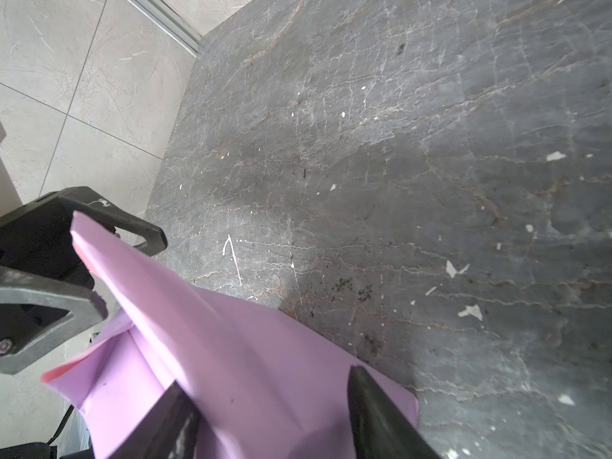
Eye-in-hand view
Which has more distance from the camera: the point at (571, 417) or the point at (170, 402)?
the point at (571, 417)
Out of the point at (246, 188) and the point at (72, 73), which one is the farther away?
the point at (72, 73)
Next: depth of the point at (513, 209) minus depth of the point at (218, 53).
-322mm
